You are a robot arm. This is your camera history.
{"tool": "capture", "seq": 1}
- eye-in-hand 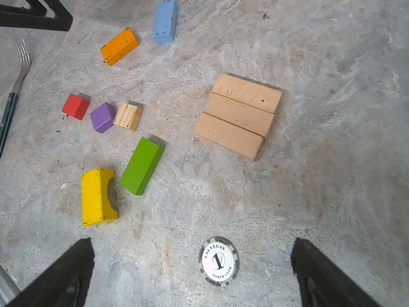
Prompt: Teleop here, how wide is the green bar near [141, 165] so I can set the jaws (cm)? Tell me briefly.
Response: The green bar near [141, 165]: about 3.2 cm.

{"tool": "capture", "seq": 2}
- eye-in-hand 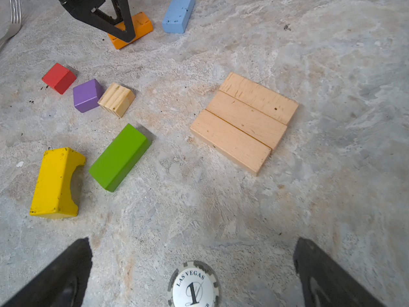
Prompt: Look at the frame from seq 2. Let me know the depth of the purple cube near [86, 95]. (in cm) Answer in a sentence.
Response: The purple cube near [86, 95] sits about 26.1 cm away.

